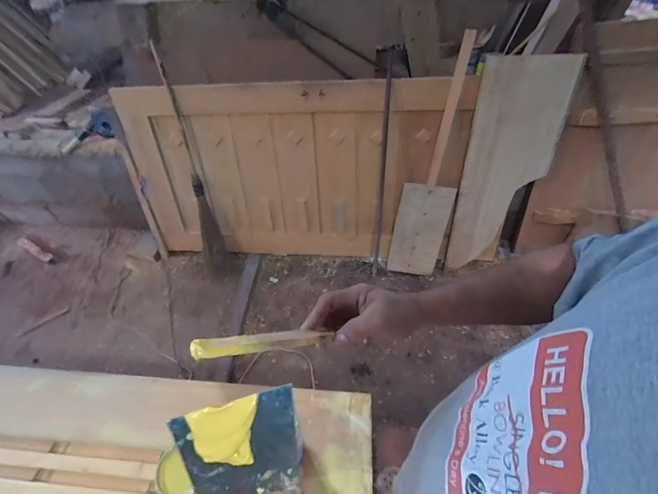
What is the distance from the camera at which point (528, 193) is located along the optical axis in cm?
169.1

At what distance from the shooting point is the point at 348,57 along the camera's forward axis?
1602mm

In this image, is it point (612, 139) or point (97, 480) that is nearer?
point (97, 480)

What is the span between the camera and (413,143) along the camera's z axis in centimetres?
163.4

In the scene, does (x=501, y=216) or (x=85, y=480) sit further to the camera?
(x=501, y=216)

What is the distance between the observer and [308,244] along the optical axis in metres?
2.047

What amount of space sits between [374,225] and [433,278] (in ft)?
1.580

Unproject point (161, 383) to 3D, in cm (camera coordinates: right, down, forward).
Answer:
(-35.9, 29.3, 69.6)

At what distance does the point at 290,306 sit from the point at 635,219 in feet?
6.290

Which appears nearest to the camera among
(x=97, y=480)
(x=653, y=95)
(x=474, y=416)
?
(x=474, y=416)

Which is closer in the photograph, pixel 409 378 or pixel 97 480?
pixel 97 480

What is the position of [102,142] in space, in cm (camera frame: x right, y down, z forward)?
(-130.0, -59.8, 185.7)

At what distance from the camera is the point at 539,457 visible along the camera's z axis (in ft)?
0.781

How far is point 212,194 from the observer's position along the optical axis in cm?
190.1

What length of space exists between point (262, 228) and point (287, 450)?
5.904 ft

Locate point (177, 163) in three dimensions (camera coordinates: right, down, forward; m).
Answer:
(-0.854, -0.471, 1.828)

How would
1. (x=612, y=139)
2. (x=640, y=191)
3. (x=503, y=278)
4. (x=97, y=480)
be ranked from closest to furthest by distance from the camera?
1. (x=503, y=278)
2. (x=97, y=480)
3. (x=612, y=139)
4. (x=640, y=191)

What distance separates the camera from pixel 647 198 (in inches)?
63.91

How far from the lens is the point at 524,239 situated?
6.122ft

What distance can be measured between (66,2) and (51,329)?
5.431ft

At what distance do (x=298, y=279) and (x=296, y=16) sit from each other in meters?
1.386

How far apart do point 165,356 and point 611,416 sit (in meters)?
1.899

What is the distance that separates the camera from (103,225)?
222.7 centimetres
